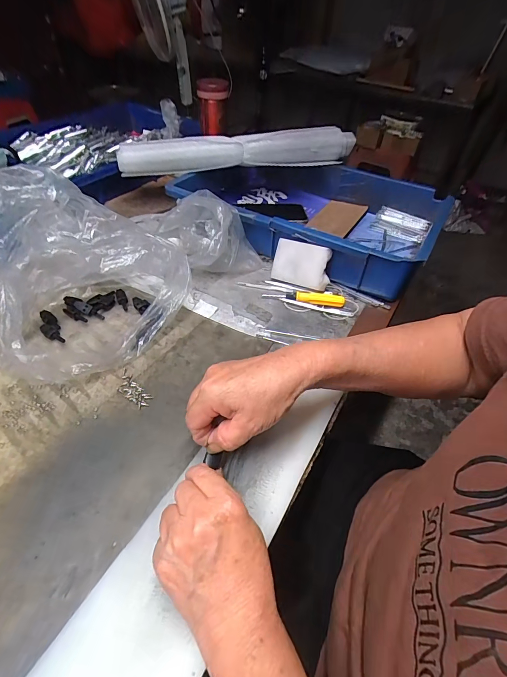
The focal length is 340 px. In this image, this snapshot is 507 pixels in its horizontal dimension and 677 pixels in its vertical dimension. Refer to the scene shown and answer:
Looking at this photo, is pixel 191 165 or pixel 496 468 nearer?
pixel 496 468

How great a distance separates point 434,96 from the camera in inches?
54.75

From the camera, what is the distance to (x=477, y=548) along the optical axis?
183mm

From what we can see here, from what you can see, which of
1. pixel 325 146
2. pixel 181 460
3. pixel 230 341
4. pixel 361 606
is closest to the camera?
pixel 361 606

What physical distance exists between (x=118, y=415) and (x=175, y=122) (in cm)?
65.4

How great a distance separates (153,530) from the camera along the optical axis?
27.7 centimetres

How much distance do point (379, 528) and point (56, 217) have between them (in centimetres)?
47.7

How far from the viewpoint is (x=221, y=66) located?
156.1 centimetres

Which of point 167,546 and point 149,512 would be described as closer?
point 167,546

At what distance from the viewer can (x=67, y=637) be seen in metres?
0.23

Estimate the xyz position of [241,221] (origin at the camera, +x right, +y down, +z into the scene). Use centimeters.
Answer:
(-1.8, -17.9, 52.0)

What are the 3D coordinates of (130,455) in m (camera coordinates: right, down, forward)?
(-0.118, 0.112, 0.326)

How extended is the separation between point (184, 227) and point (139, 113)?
0.55 m

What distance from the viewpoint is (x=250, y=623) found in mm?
207

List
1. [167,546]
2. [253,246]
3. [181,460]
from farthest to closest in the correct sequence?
[253,246] → [181,460] → [167,546]

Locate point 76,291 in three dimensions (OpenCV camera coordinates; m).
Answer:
(-0.246, -0.065, 0.473)

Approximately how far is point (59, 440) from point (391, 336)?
1.080 feet

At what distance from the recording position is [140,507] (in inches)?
11.50

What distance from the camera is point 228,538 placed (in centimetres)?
22.5

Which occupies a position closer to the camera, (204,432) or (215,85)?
(204,432)

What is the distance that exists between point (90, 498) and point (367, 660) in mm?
243

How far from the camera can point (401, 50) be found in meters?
1.35

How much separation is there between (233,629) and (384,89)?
6.191ft
